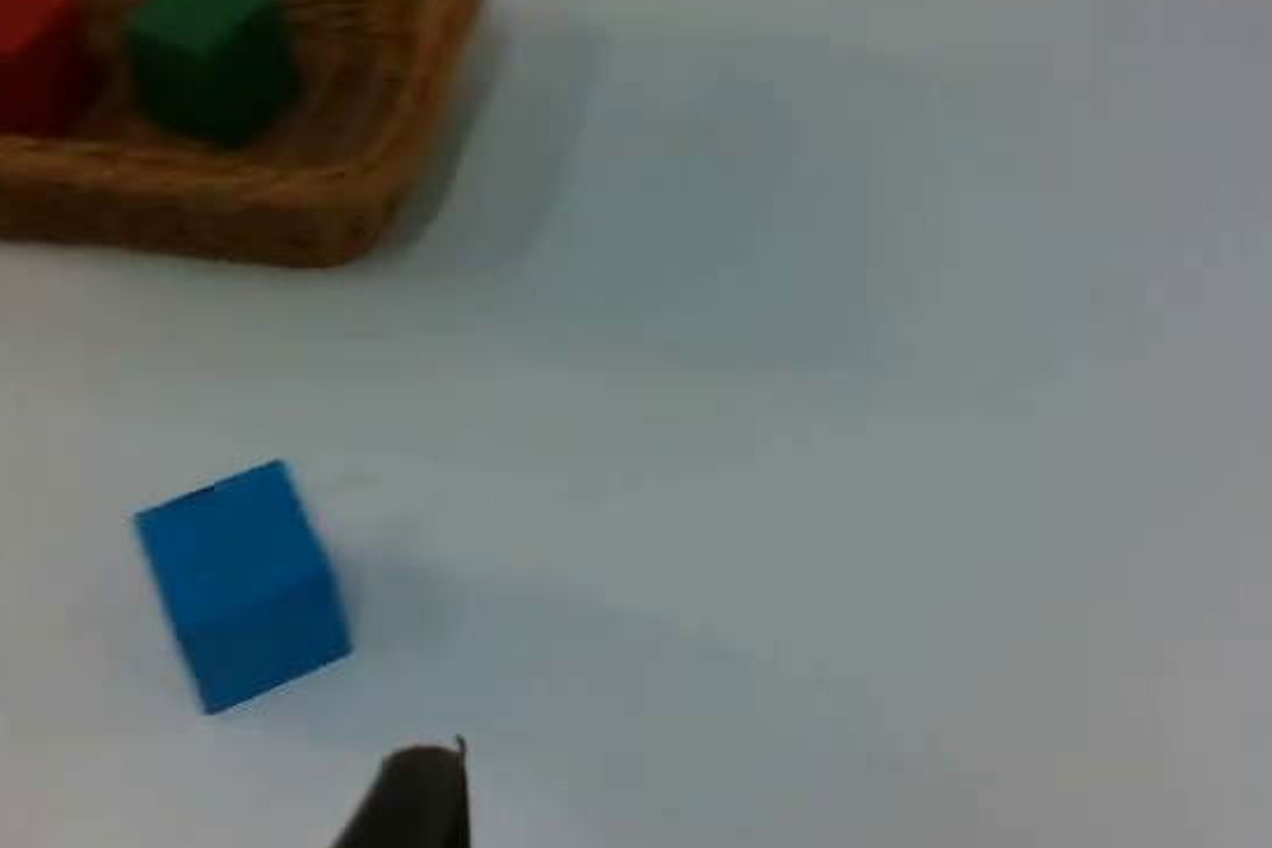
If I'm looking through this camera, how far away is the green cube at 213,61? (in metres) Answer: 0.584 metres
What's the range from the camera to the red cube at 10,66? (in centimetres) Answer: 58.7 centimetres
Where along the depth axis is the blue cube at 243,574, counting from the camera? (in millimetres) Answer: 423 millimetres
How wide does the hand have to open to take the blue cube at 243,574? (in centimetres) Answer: 4.8 centimetres
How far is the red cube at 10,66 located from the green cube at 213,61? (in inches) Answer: 3.3 inches
